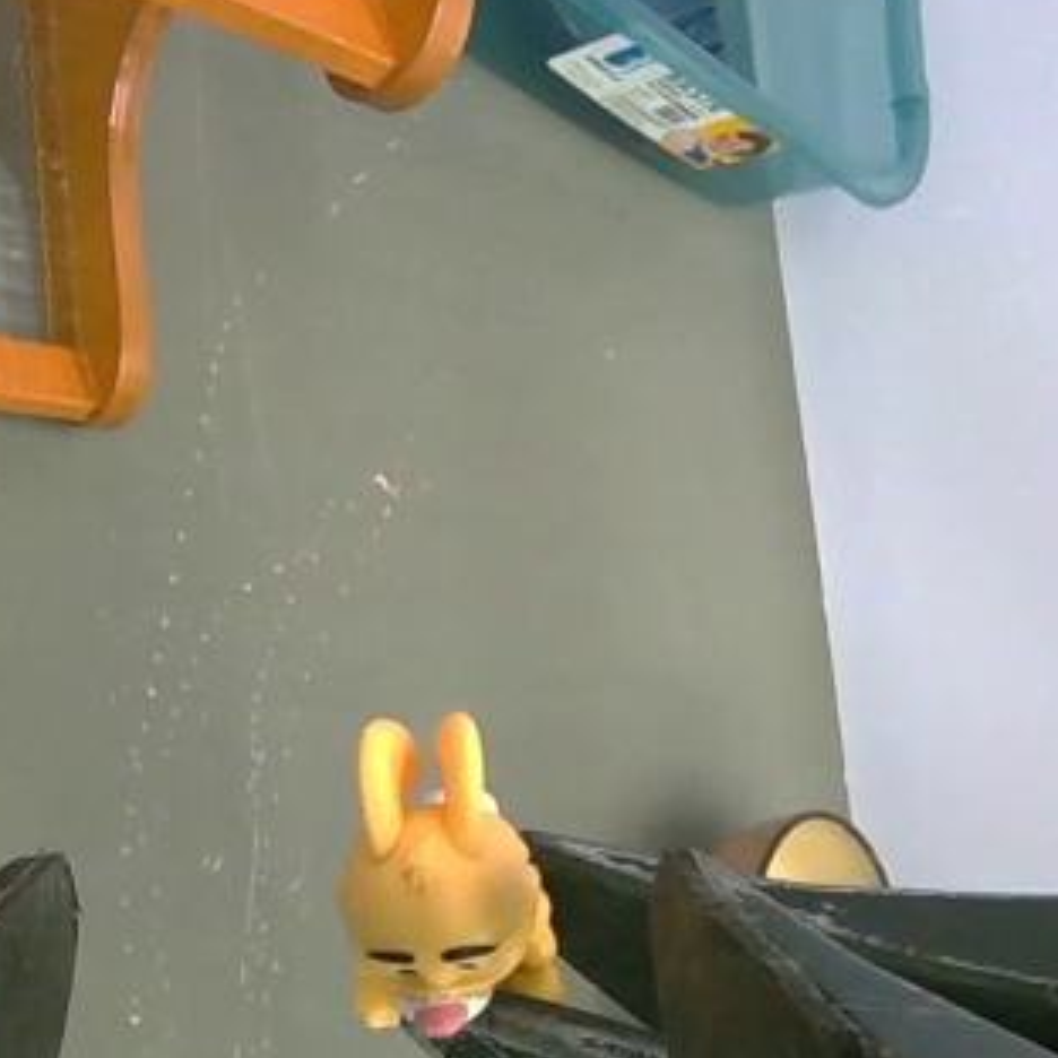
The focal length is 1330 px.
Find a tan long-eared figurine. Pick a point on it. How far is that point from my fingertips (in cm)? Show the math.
Where the fingertips would meet: at (358, 885), depth ≈ 14.9 cm
Tan long-eared figurine: at (442, 890), depth ≈ 14.9 cm
Forward = object depth − fingertip depth = 14.9 − 14.9 = 0.0 cm
Right of the fingertips ≈ 0.9 cm
Down from the fingertips ≈ 0.1 cm
Straight-line distance = √(forward² + right² + down²) = √(0.0² + 0.9² + 0.1²) = 0.9 cm
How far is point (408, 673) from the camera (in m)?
0.503
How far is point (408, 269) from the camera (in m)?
0.527
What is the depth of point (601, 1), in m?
0.497
